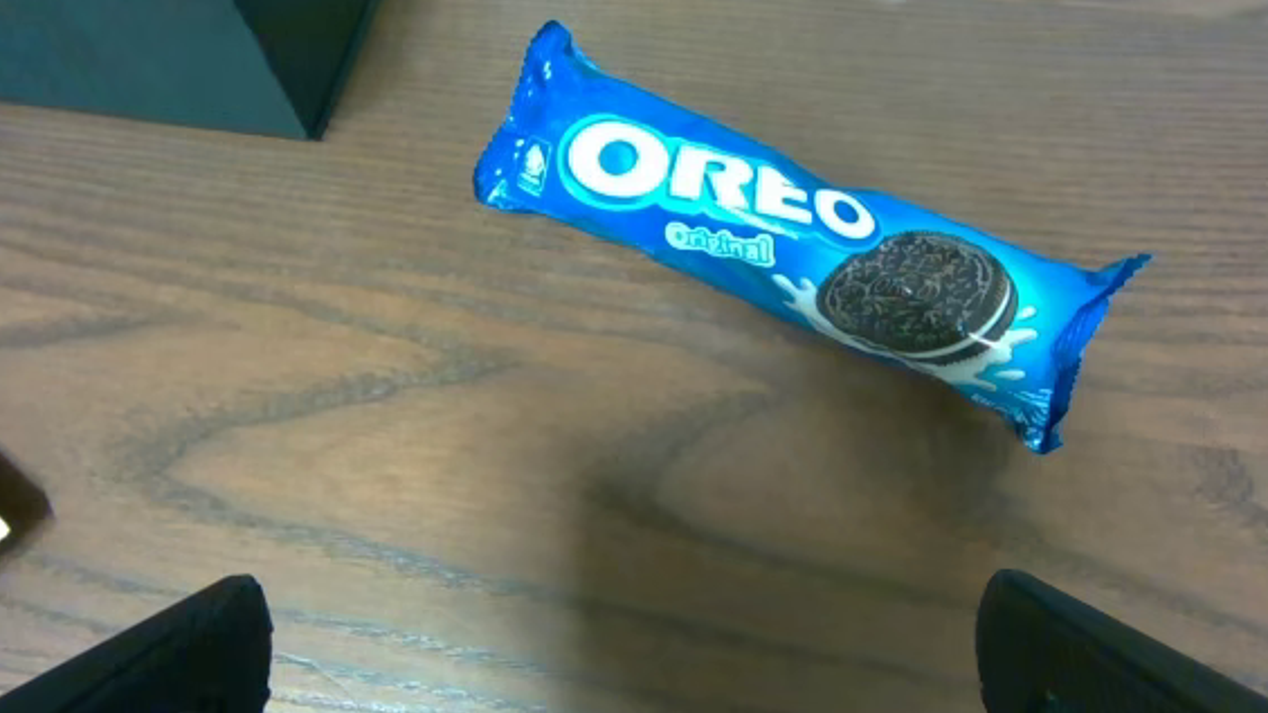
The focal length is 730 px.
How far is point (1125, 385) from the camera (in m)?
0.218
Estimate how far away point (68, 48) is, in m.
0.228
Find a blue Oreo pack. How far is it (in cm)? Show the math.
Pixel: (936, 298)
Edge pixels: (514, 99), (1081, 350)
Size in pixels = sqrt((1081 - 514)^2 + (350 - 99)^2) = 620 px
Actual size ≈ 16.9 cm
Distance = focal length * actual size / size in pixels = 730 * 16.9 / 620 = 19.9 cm
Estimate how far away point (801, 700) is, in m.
0.185
